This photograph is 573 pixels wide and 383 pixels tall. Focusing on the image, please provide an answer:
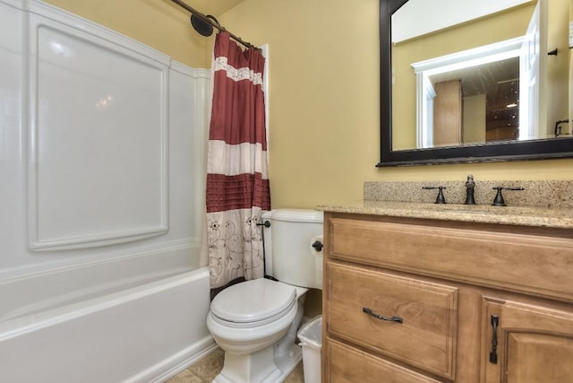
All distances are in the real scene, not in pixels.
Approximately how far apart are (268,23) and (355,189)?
4.39ft

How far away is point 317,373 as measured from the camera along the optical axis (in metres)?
1.11

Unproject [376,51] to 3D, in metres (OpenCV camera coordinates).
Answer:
(0.48, -0.74, 1.36)

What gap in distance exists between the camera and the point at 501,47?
1.08 m

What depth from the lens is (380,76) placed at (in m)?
1.34

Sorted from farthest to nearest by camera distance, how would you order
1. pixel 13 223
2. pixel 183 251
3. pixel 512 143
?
1. pixel 183 251
2. pixel 13 223
3. pixel 512 143

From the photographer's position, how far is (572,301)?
57cm

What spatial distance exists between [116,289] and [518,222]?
1.97 metres

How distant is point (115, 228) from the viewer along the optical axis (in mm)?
1637

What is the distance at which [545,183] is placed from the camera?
0.97 metres

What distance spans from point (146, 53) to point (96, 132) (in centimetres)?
64

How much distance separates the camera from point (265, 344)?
114cm

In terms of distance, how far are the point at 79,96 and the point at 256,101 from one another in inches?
40.6

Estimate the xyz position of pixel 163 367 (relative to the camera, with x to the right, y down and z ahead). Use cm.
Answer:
(-61, 87, 127)

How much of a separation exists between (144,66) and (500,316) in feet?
7.25

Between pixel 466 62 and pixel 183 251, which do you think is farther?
pixel 183 251

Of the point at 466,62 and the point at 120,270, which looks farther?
the point at 120,270

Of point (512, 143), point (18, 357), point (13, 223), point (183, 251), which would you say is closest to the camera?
point (18, 357)

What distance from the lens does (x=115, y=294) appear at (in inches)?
45.4

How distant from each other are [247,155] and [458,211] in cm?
121

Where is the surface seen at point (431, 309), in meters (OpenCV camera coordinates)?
(0.42, 0.34, 0.73)

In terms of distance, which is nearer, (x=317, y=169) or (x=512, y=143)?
(x=512, y=143)

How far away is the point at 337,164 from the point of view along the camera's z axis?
4.97ft
